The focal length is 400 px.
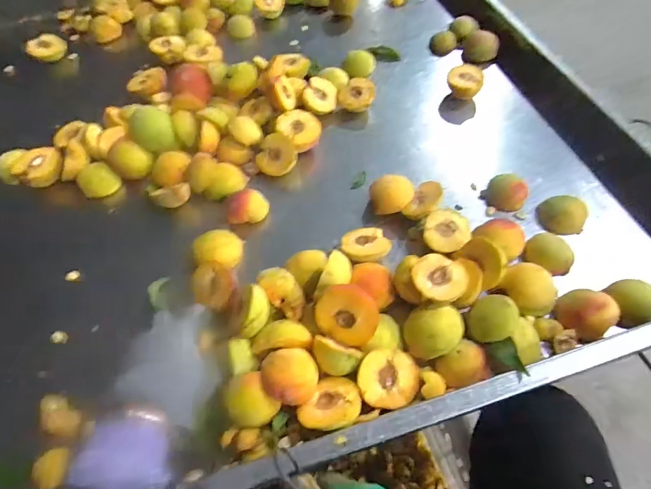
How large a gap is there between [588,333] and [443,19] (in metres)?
0.721

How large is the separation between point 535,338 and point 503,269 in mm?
82

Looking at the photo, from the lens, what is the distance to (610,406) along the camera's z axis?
78.6 centimetres

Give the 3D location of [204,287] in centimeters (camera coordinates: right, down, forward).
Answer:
(-14.5, 5.2, 48.4)

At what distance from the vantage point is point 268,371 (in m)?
0.407

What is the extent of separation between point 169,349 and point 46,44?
77.2cm

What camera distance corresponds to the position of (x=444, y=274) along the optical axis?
1.438 ft

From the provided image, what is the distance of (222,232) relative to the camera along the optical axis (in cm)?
53.6

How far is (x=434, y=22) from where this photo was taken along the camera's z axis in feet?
2.799

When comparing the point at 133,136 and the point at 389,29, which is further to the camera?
the point at 389,29

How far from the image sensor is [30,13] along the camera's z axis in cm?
99.8

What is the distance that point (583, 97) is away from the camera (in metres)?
0.609

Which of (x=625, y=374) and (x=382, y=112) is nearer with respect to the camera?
(x=382, y=112)

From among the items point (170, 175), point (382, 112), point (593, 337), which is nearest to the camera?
point (593, 337)

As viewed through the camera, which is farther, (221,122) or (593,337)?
(221,122)

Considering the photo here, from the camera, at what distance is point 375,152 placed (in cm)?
65.2

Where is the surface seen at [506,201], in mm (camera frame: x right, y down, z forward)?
(249, -59, 541)

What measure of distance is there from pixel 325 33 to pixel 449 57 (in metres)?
0.270

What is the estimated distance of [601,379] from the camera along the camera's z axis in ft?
2.625

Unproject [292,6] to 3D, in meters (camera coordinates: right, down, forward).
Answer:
(-0.068, -0.500, 0.852)

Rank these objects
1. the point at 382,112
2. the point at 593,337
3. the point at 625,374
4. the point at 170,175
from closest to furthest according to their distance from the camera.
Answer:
the point at 593,337 → the point at 170,175 → the point at 382,112 → the point at 625,374
